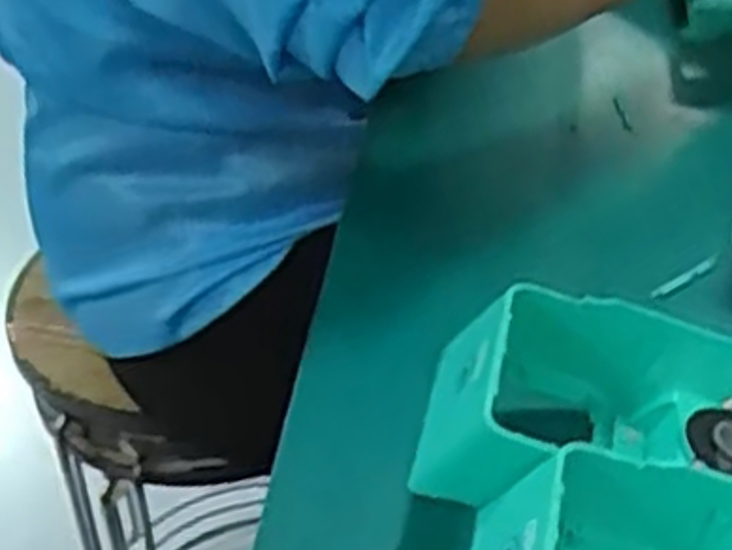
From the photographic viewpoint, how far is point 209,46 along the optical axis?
0.609m

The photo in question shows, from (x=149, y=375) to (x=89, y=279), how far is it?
0.297ft

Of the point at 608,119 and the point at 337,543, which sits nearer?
the point at 337,543

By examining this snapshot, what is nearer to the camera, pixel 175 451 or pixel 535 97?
pixel 535 97

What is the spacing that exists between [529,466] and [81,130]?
43.2 cm

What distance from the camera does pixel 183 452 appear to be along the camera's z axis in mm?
865

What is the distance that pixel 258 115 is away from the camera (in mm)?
677

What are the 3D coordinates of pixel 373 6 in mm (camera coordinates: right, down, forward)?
(3, -112, 494)

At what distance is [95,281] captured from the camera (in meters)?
0.749

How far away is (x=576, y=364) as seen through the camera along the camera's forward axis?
455 mm

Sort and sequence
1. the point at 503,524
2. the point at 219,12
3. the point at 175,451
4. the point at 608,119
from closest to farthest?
the point at 503,524 < the point at 219,12 < the point at 608,119 < the point at 175,451

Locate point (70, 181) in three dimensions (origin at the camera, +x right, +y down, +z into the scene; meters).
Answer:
(-0.180, -0.057, 0.750)

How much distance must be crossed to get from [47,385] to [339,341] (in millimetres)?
436

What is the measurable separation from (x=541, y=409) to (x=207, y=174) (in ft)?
1.028

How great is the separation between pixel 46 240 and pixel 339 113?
0.229 m

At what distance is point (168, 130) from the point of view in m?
0.687

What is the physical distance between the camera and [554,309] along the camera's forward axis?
44.8 cm

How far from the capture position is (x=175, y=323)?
0.750m

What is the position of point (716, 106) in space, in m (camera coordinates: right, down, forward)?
(0.211, -0.102, 0.700)

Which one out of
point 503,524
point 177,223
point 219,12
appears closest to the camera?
point 503,524

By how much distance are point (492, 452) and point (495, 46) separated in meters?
0.219

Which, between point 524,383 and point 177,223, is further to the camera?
point 177,223

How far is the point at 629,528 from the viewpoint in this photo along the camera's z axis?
0.389 meters
